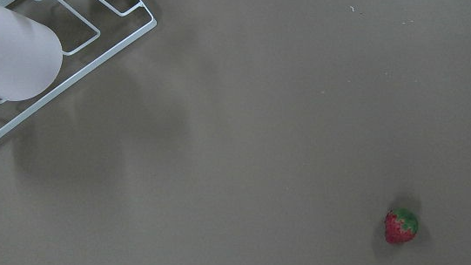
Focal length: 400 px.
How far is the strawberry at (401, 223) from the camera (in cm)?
36.5
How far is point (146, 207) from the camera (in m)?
0.419
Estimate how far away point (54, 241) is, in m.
0.411
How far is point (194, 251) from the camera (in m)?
0.409
